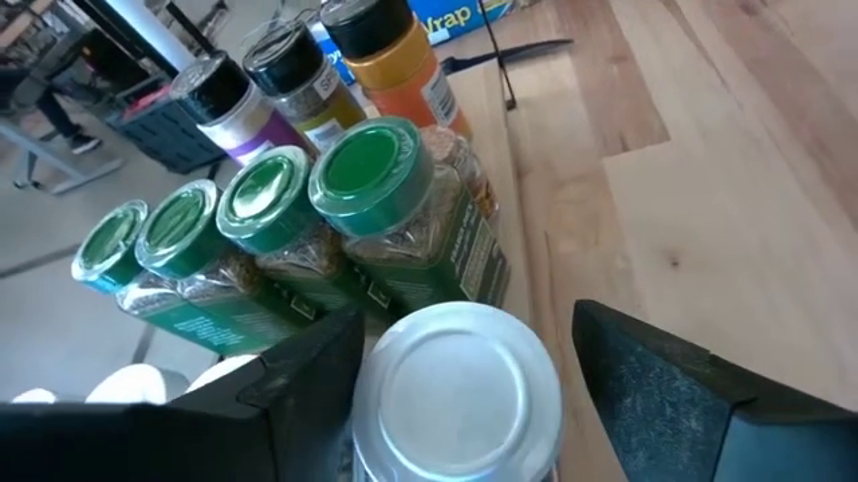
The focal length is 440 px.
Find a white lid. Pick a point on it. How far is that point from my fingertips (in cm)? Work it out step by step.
Where the fingertips would meet: at (471, 321), depth: about 11.0 cm
White lid: at (402, 403), depth: about 8.4 cm
Ahead = object depth - fingertip depth = 8.4 - 11.0 = -2.6 cm
Right of the fingertips: about -1.6 cm
Down from the fingertips: about 1.2 cm
Total distance = sqrt(ahead^2 + right^2 + down^2) = sqrt((-2.6)^2 + (-1.6)^2 + 1.2^2) = 3.3 cm
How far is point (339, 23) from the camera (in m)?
0.21
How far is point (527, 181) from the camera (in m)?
0.31
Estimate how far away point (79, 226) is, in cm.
258.8
